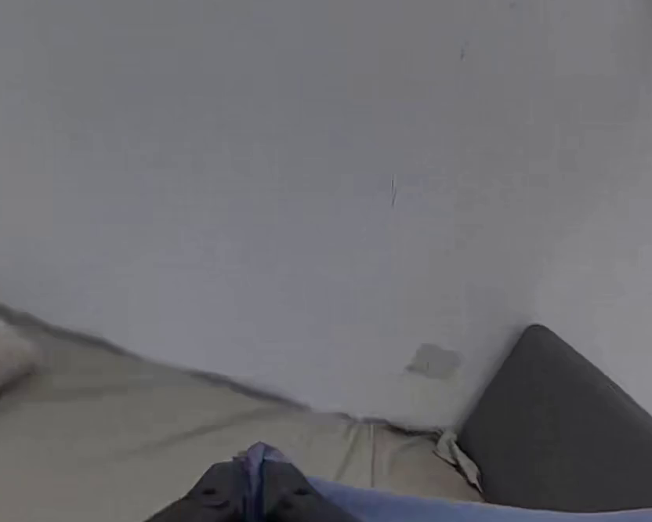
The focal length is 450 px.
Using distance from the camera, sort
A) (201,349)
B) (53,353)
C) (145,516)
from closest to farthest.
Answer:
(145,516) < (53,353) < (201,349)

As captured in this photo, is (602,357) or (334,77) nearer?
(334,77)

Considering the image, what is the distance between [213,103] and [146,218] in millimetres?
309

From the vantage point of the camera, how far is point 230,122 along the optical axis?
0.953 m

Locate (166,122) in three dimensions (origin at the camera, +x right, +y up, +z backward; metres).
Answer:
(-0.346, 0.312, -0.915)

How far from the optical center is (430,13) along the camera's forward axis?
0.969m

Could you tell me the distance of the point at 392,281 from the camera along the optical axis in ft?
3.912

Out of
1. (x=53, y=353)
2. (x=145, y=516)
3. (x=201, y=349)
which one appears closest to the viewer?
(x=145, y=516)

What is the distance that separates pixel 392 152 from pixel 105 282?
0.775 m

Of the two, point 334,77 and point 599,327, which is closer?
point 334,77

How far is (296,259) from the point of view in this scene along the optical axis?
3.632 ft

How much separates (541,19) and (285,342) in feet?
3.713

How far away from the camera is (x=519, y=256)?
125.2 cm

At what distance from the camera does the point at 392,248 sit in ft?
3.798

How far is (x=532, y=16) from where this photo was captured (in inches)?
40.13

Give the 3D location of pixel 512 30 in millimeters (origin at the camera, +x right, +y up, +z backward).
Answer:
(507, 600, -1023)

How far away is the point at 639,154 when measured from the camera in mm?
1203

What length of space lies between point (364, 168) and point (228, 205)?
337mm

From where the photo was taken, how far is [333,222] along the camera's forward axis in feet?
3.596

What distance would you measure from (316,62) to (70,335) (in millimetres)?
918

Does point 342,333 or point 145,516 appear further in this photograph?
point 342,333

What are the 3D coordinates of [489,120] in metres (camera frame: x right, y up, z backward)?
(0.435, 0.364, -1.094)

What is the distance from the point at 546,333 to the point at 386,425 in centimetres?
57.9
